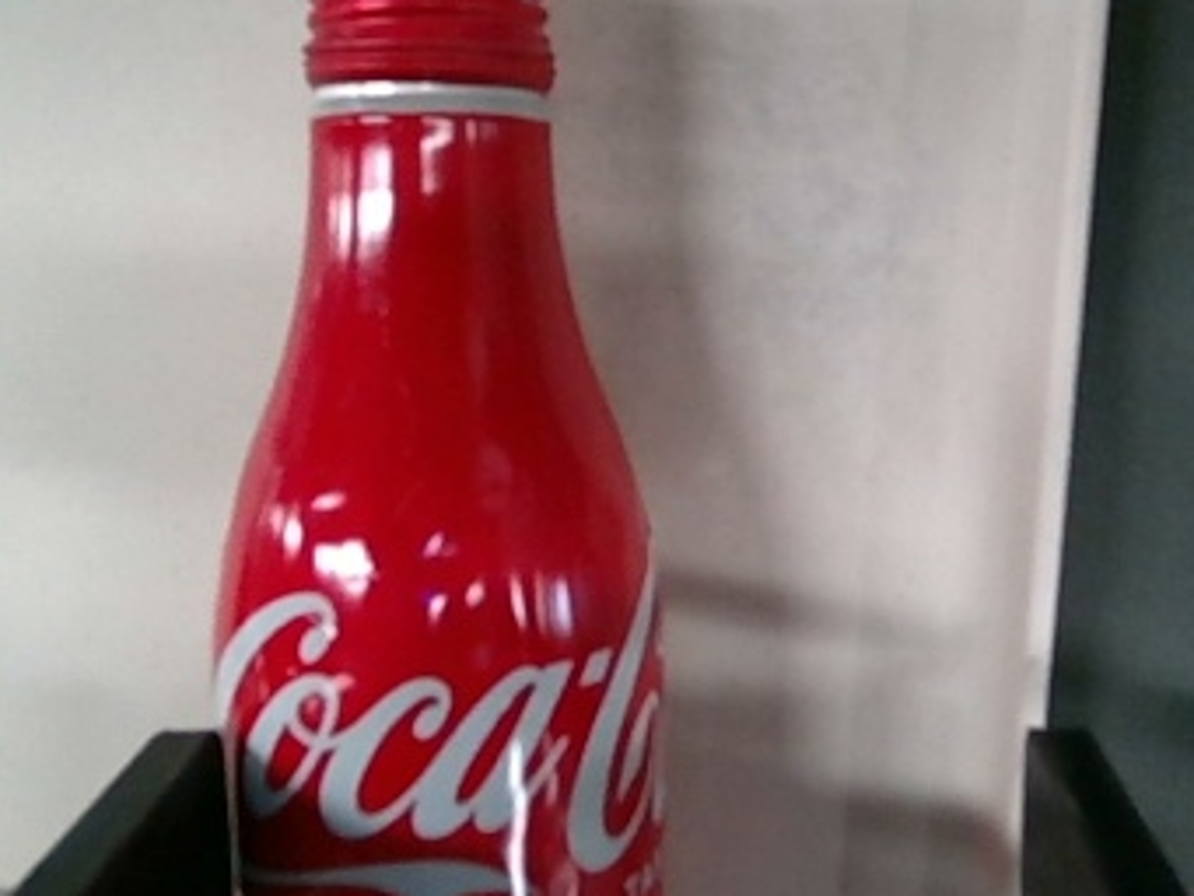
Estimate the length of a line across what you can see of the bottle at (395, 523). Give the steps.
Physical size: about 4.5 cm
Edge pixels: (232, 523), (646, 523)
Size in the image = 646 - 232 = 414 px
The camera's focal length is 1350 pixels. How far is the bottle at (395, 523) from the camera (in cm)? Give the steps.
Depth = focal length * physical size / size in the image = 1350 * 4.5 / 414 = 14.7 cm
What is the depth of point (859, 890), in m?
0.19
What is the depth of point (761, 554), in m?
0.19
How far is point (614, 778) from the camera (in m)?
0.14
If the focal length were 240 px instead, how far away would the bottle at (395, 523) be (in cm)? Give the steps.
Depth = focal length * physical size / size in the image = 240 * 4.5 / 414 = 2.6 cm
